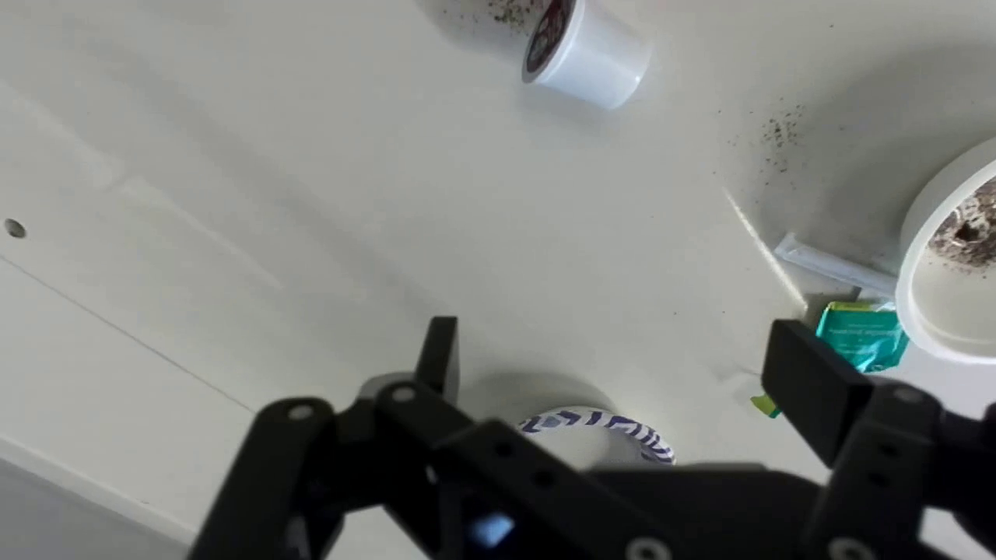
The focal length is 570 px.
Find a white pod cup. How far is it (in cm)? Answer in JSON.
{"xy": [600, 67], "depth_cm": 26.1}
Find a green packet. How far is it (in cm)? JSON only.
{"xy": [860, 334], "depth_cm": 38.8}
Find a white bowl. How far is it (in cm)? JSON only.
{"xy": [917, 241], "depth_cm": 29.4}
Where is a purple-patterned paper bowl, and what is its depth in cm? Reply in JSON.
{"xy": [591, 418], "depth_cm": 40.6}
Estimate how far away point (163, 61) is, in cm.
30.6
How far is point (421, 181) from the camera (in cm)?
34.1
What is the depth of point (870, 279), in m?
0.364
